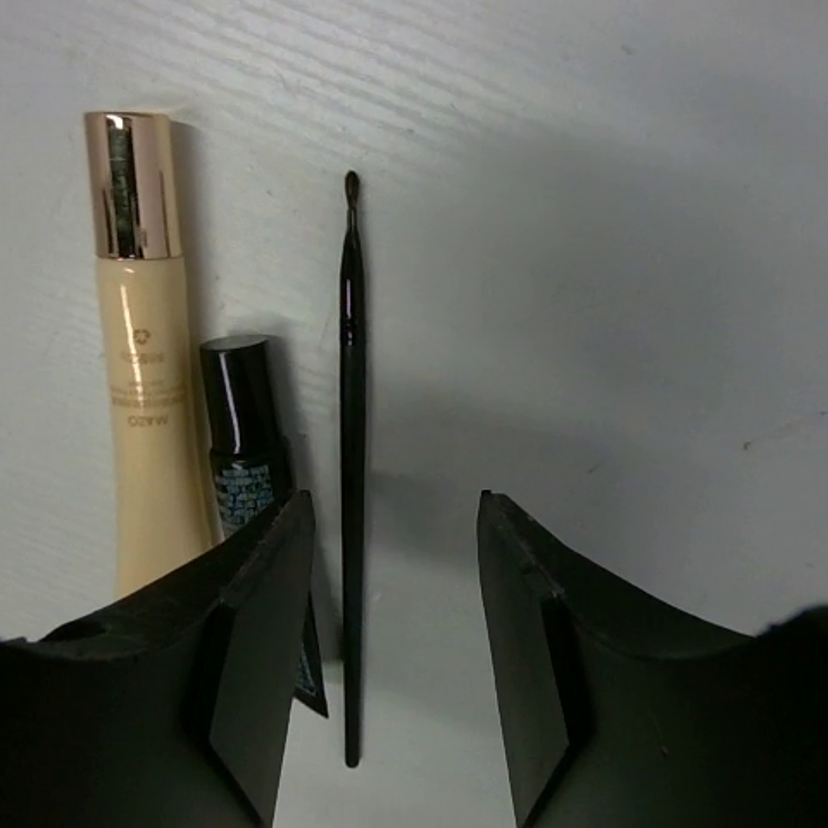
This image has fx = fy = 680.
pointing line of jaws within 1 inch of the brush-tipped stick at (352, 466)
yes

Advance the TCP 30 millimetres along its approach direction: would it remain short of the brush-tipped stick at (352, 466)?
no

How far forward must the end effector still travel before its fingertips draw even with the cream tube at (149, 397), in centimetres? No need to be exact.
2 centimetres

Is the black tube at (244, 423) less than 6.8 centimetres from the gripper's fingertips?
yes

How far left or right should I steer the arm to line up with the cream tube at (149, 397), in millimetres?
left by 54 millimetres

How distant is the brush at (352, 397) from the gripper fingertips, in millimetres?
28 millimetres

